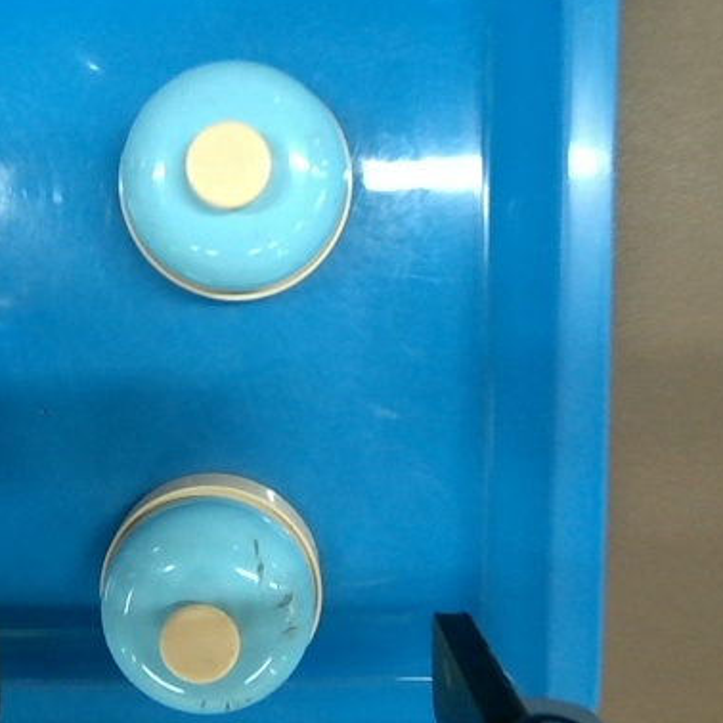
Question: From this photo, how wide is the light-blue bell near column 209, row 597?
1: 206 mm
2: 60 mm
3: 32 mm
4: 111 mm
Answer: 2

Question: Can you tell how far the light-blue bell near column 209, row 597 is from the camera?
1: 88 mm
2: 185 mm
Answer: 2

